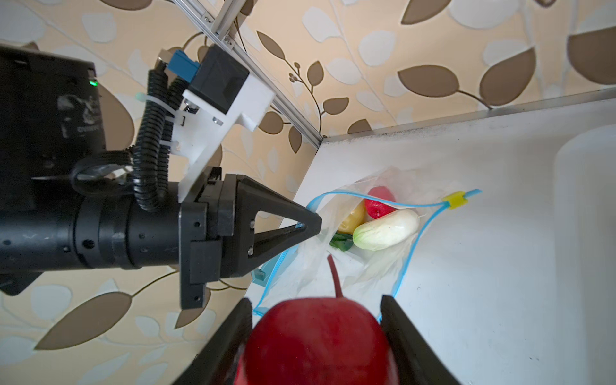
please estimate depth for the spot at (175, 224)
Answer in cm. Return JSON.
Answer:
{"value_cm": 14.1}
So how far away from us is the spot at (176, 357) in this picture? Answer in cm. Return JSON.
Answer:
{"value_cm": 58.4}
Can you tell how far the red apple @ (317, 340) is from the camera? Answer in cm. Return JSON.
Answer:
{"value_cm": 6.8}
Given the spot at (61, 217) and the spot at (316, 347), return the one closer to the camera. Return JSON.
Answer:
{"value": "spot at (316, 347)"}
